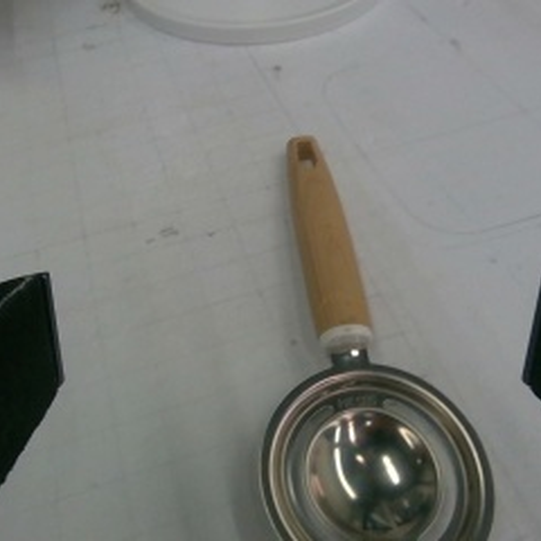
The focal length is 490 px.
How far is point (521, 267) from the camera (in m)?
0.212
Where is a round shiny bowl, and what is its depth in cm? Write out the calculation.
Location: (377, 472)
Endpoints: (262, 453), (483, 453)
Span in the image = 483 - 262 = 221 px
Actual span: about 7.1 cm
Depth = focal length * actual span / span in the image = 490 * 7.1 / 221 = 15.7 cm
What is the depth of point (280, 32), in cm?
32.5
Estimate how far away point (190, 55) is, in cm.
32.8
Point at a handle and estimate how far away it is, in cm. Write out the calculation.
Location: (327, 253)
Endpoints: (300, 250), (350, 238)
Span in the image = sqrt((350 - 300)^2 + (250 - 238)^2) = 51 px
Actual span: about 2.2 cm
Depth = focal length * actual span / span in the image = 490 * 2.2 / 51 = 21.1 cm
